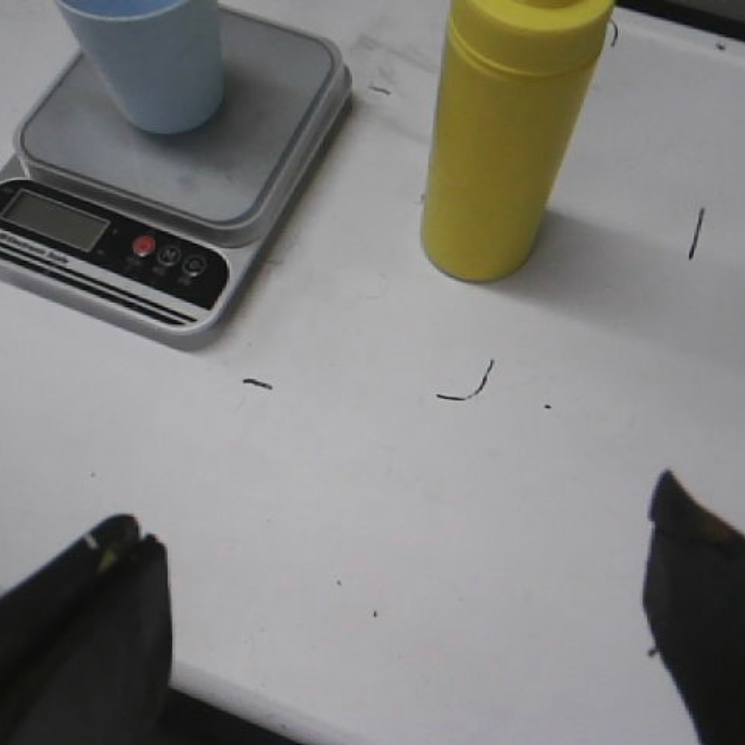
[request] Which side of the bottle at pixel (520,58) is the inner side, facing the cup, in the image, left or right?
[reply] left
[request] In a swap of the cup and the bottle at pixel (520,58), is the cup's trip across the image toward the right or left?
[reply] right
